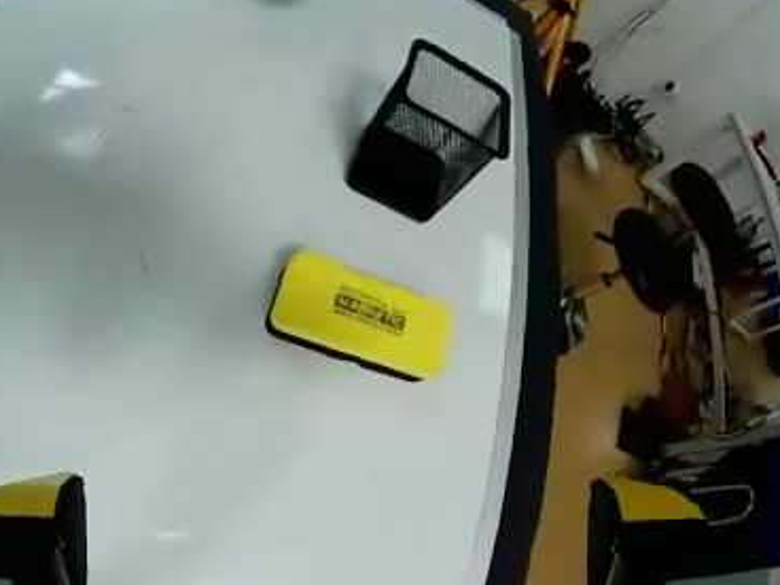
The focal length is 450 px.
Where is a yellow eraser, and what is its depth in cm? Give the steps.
Position in the image: (333, 308)
Edges: (279, 288), (449, 348)
Apparent size = sqrt((449 - 279)**2 + (348 - 288)**2) = 180 px
Physical size ~ 11.2 cm
Depth = focal length * physical size / apparent size = 450 * 11.2 / 180 = 28.0 cm
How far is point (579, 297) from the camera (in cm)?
142.2
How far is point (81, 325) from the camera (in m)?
0.23
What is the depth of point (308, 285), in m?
0.26
